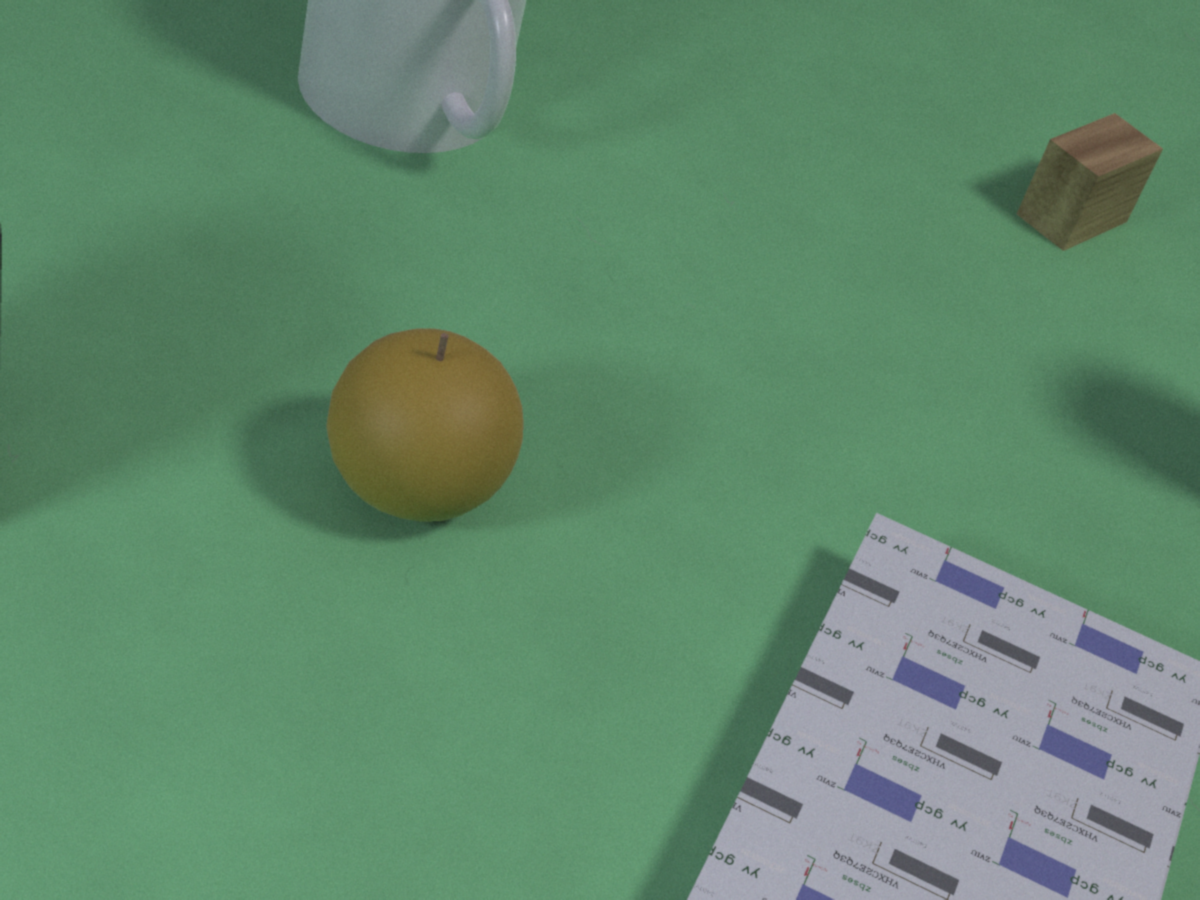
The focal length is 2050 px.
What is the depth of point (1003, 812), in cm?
63.1
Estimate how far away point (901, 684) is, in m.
0.660
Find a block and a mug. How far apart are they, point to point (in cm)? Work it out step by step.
Block: at (1089, 181), depth: about 87.3 cm
Mug: at (410, 69), depth: about 81.8 cm
Gap across the image: about 28.7 cm
Depth gap = 87.3 - 81.8 = 5.5 cm
Total distance = sqrt(gap across the image^2 + depth gap^2) = sqrt(28.7^2 + 5.5^2) = 29.2 cm
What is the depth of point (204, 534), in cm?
67.5
